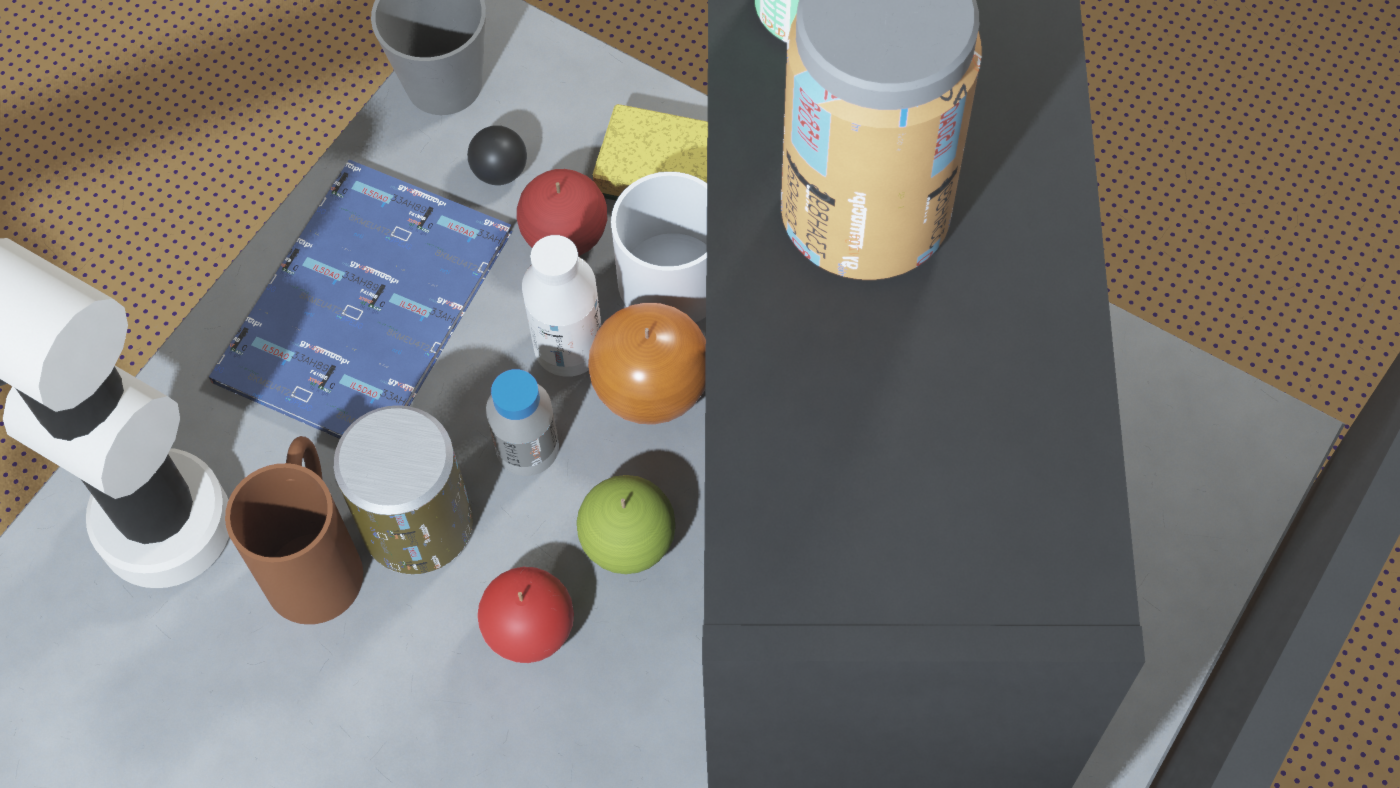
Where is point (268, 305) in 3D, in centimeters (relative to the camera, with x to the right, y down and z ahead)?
(-30.2, -6.2, 137.5)

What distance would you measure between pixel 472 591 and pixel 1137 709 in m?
0.434

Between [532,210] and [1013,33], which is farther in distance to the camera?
[532,210]

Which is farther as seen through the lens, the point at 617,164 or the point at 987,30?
the point at 617,164

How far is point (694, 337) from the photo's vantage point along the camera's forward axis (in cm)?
129.8

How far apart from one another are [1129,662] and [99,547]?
77.4 centimetres

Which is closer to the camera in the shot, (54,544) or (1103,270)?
(1103,270)

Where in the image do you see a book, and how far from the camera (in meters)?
(361, 302), 1.375 meters

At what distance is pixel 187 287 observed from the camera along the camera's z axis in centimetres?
234.2

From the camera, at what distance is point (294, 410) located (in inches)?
52.70

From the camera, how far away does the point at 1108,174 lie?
2392 millimetres

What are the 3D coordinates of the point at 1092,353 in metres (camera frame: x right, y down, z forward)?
(0.155, -0.016, 0.779)

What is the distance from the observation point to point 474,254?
1.391 metres

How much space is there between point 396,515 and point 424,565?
0.283 feet

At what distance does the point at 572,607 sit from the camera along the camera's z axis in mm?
1249

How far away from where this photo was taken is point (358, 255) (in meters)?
1.392

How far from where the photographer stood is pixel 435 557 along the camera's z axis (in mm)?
1274

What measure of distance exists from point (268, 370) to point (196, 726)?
25.0 centimetres

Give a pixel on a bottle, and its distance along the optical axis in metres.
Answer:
[561, 306], 1.276 metres
